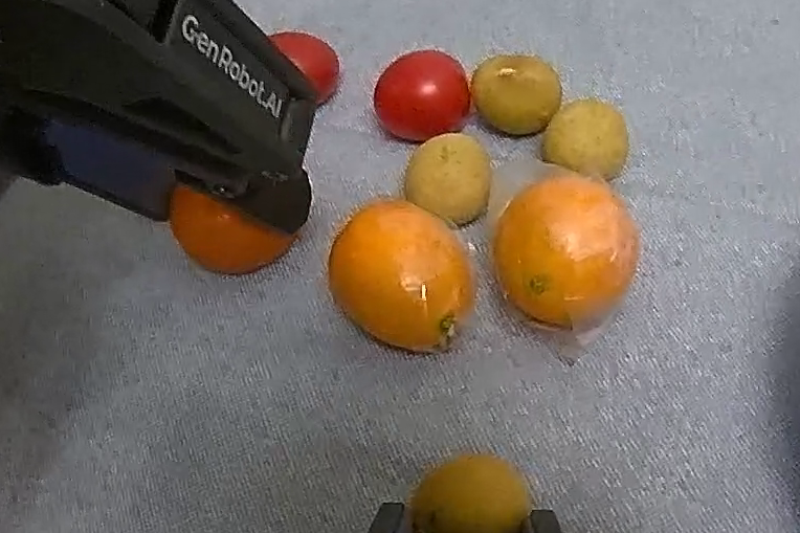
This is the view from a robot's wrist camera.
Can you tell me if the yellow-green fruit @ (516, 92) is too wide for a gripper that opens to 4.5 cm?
no

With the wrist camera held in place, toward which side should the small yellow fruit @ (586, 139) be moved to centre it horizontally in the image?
left

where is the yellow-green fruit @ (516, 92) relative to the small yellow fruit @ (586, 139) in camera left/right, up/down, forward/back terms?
left by 2.0 cm, up by 1.9 cm, forward by 1.4 cm

